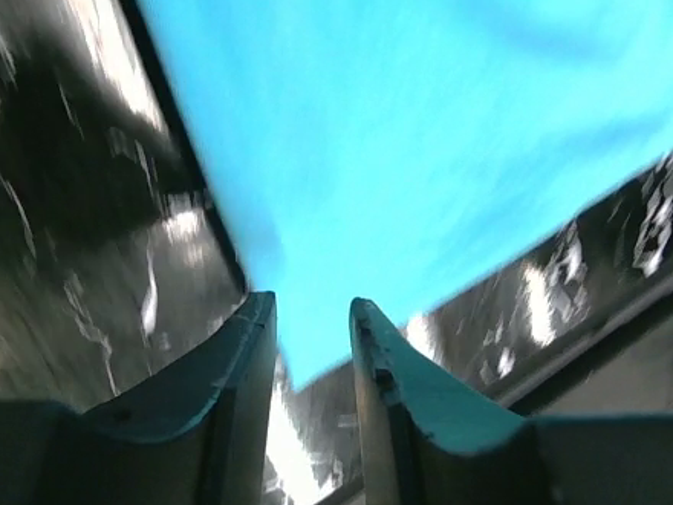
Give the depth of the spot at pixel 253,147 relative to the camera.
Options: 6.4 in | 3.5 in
6.4 in

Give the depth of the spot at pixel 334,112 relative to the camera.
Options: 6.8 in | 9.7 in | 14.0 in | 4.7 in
6.8 in

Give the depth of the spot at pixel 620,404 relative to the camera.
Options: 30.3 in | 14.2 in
14.2 in

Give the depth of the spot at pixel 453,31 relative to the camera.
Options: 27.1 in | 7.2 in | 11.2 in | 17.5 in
7.2 in

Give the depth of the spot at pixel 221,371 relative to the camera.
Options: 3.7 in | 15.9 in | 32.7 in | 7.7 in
3.7 in

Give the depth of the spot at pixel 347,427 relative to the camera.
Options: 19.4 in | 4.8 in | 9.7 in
9.7 in

